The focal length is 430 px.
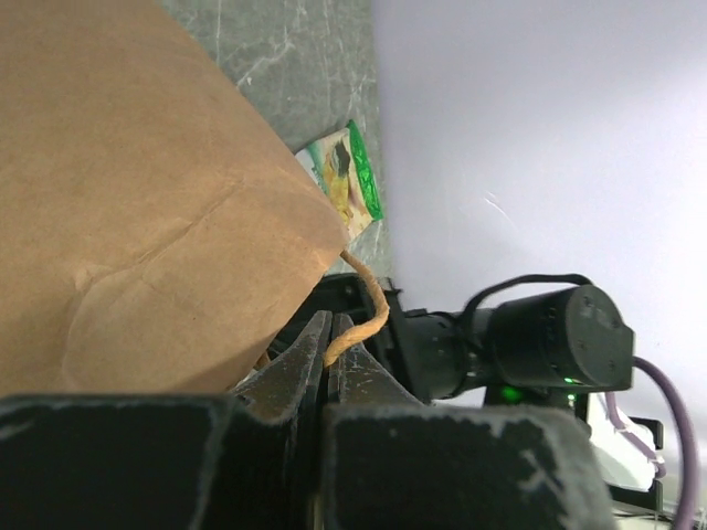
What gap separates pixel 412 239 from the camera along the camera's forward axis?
3.022ft

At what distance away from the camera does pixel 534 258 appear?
31.53 inches

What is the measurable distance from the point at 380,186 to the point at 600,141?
391 millimetres

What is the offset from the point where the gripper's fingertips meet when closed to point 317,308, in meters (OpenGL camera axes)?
(-0.021, -0.005, -0.100)

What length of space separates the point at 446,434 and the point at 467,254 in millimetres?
863

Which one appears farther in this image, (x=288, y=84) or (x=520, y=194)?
(x=520, y=194)

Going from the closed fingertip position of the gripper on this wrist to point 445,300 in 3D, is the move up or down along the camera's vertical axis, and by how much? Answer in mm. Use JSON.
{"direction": "down", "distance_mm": 51}

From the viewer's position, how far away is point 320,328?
12.4 cm

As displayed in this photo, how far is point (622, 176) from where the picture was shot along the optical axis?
691 millimetres

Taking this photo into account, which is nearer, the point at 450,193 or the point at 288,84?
the point at 288,84

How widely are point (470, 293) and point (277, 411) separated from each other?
0.856 meters

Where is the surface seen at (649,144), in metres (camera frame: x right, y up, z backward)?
(0.459, 0.192, -0.662)

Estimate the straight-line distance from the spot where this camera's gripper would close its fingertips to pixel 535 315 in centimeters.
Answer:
14.1

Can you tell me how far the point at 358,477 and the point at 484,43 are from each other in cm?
85.6

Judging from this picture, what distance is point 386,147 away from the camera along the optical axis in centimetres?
89.4

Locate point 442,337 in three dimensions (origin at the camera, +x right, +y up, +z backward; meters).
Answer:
(0.057, -0.044, -0.274)

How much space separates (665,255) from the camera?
2.271 feet

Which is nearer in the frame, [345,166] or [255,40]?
[255,40]

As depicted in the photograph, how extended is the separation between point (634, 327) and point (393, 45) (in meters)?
0.680

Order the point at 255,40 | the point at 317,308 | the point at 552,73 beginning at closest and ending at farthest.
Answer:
the point at 317,308, the point at 255,40, the point at 552,73

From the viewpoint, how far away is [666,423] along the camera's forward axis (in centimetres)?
76.8

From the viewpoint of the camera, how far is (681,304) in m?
0.701

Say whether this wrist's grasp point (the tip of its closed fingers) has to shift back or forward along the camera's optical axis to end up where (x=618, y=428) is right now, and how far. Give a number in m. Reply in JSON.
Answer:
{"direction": "forward", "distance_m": 0.232}

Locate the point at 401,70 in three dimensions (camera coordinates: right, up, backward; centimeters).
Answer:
(9.5, 38.5, -83.6)

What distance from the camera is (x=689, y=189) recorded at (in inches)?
25.64

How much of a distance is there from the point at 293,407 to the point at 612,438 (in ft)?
1.333

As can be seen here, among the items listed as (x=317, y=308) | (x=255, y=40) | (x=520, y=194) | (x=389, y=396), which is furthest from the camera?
(x=520, y=194)
